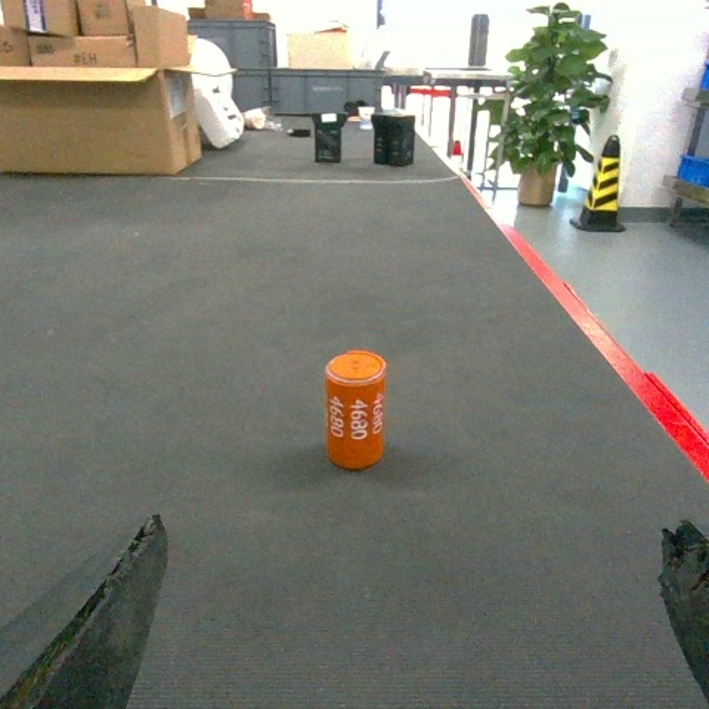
Please work out how wide the orange cap near column 356, row 409 is. 4.3 centimeters.
What's the overall length of the orange cap near column 356, row 409? 9.2 centimeters.
